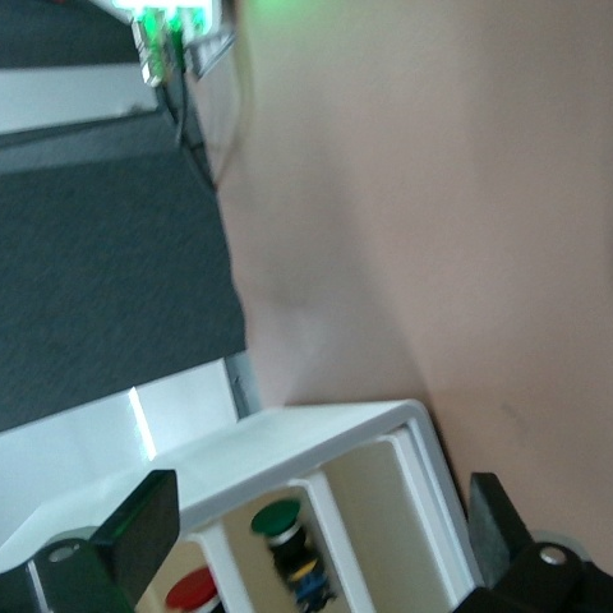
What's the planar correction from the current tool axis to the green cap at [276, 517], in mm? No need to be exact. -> left by 47 millimeters, down by 103 millimeters
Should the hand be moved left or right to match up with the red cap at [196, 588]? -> left
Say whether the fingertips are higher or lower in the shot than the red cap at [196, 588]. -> higher
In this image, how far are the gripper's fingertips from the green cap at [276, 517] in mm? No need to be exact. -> 215 millimeters
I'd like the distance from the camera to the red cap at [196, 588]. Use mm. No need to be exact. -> 311 millimeters
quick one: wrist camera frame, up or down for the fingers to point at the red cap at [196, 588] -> down
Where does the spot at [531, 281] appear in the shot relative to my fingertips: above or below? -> above
